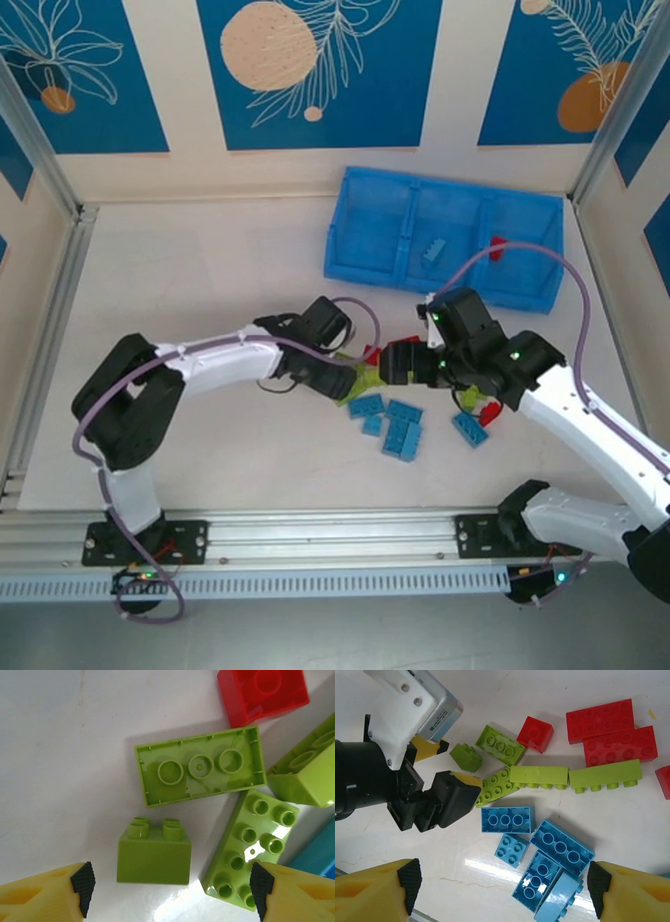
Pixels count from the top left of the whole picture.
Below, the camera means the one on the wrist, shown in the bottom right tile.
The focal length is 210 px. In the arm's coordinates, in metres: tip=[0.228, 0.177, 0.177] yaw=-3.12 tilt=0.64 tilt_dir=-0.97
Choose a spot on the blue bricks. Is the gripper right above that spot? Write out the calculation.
Blue bricks: at (554, 854)
Going straight down, the gripper lands at: (553, 832)
Offset right in the image ≈ 0.000 m
Offset up in the image ≈ -0.024 m
Image right, in the arm's axes = (cos(yaw), sin(yaw)) = (cos(-3.12), sin(-3.12)) = (-1.000, -0.022)
Image up, in the arm's axes = (-sin(yaw), cos(yaw)) = (0.022, -1.000)
Move = offset right × image right + offset up × image up = 0.000 × (-1.000, -0.022) + (-0.024) × (0.022, -1.000) = (-0.001, 0.024) m
Target = tip + move = (0.228, 0.177) + (-0.001, 0.024) = (0.227, 0.201) m
Length of the move = √((-0.001)² + 0.024²) = 0.024 m
Lined up (within 0.02 m)? 0.024 ≥ 0.02, so no
